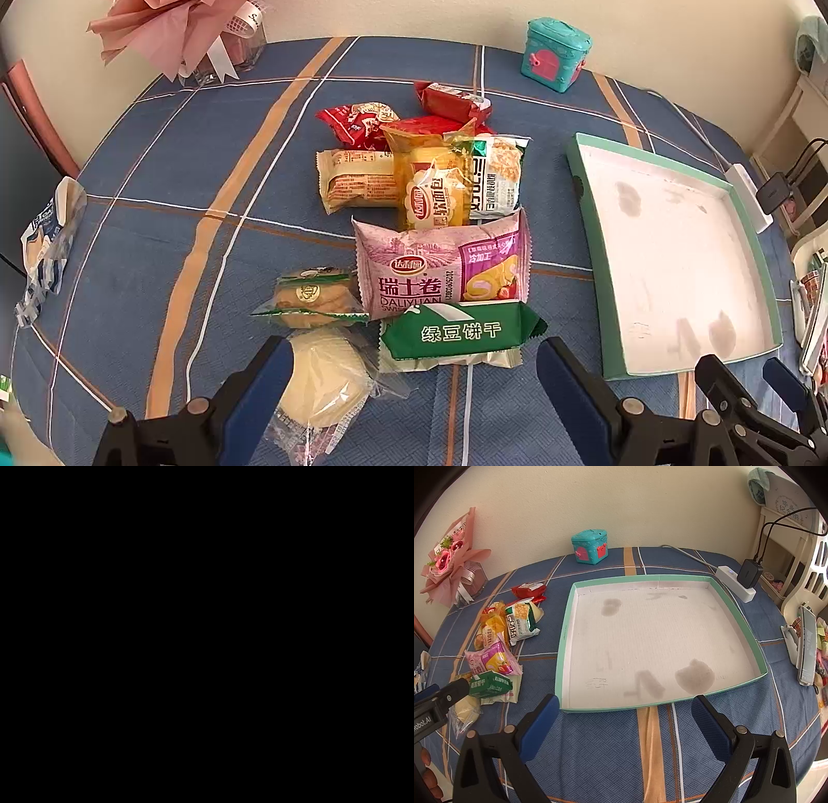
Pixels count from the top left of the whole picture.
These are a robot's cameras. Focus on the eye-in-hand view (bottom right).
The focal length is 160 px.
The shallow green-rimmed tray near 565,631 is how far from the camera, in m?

approx. 0.219 m

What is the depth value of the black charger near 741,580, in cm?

approx. 27.3 cm

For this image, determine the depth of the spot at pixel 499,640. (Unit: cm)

approx. 16.9 cm

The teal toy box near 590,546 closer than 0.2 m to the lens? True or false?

false

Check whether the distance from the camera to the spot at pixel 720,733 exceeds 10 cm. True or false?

false

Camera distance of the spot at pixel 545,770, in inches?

approx. 5.4 in

